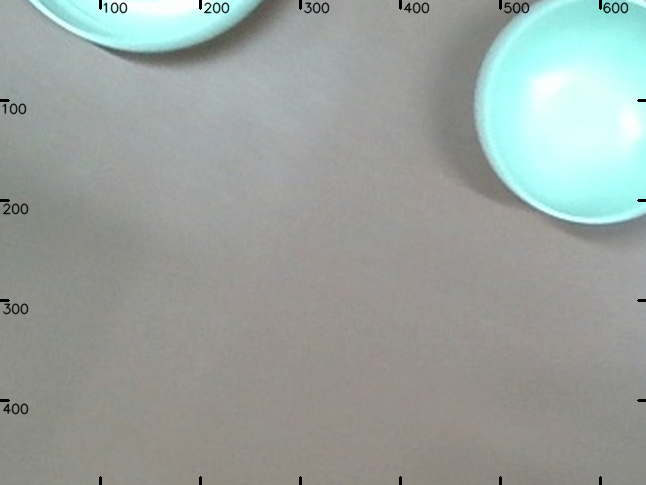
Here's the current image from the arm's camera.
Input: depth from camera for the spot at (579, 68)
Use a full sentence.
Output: The spot at (579, 68) sits 46 cm from the camera.
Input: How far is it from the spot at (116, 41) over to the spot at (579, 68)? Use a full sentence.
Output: distance from the spot at (116, 41) to the spot at (579, 68) is roughly 30 cm
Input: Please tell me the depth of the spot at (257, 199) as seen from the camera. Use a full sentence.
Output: Seen from the camera, the spot at (257, 199) lies at a depth of 51 cm.
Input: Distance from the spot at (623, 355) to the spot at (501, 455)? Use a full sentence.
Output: The 3D distance between the spot at (501, 455) and the spot at (623, 355) comes to 11 cm.
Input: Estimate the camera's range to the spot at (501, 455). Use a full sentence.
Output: The camera is separated from the spot at (501, 455) by 49 cm.
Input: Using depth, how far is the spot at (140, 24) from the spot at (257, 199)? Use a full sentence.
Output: The spot at (140, 24) and the spot at (257, 199) sit about 14 cm from each other.
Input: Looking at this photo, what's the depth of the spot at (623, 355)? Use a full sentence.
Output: Judging by eye, the spot at (623, 355) is 48 cm from the camera.
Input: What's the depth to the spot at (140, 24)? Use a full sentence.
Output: The spot at (140, 24) has a depth from the camera of 51 cm.
